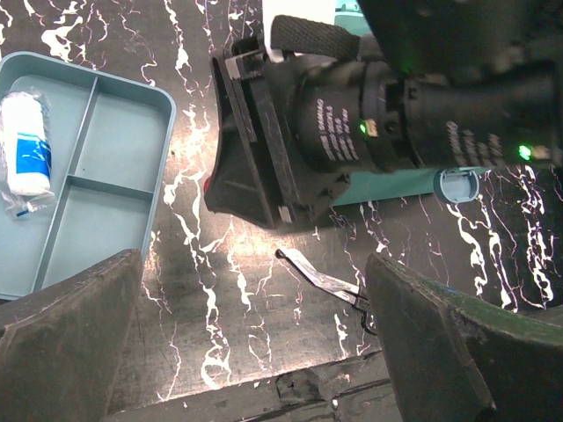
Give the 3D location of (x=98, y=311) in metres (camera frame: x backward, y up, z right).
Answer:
(-0.107, -0.029, -0.053)

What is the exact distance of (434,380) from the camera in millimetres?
95

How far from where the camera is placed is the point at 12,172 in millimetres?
292

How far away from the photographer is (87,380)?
0.327 ft

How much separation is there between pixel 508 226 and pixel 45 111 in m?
0.57

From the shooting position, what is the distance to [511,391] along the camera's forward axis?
67 millimetres

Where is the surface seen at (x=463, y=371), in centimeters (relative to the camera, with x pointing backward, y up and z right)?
(-8.2, -3.4, 3.8)

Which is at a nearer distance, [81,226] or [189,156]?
[81,226]

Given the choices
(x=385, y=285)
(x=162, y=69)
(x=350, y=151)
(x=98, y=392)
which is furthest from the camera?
(x=162, y=69)

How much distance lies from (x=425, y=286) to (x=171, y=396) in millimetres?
284

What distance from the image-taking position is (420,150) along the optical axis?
0.16 metres

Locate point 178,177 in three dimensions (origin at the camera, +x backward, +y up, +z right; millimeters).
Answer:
(-376, 34, -104)

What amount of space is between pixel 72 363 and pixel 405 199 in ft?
1.45

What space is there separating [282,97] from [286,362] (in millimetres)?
268

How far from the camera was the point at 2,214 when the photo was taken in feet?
1.00

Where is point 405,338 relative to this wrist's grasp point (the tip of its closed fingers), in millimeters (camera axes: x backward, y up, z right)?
(36, -18, 48)

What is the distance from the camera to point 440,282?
1.511 ft

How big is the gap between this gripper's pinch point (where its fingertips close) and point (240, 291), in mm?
226

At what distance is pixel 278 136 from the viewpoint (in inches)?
7.25

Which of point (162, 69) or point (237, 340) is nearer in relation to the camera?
point (237, 340)

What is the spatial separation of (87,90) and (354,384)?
1.303 ft

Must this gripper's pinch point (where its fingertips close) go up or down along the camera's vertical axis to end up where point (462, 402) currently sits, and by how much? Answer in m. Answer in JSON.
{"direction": "down", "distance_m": 0.022}

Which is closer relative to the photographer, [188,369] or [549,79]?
[549,79]

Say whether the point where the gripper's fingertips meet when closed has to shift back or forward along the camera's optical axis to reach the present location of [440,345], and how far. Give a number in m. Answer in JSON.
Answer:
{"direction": "back", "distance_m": 0.056}

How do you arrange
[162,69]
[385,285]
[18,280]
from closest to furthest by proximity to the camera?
[385,285]
[18,280]
[162,69]

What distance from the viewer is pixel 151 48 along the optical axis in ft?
1.34

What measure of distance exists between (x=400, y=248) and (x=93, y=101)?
1.202 ft
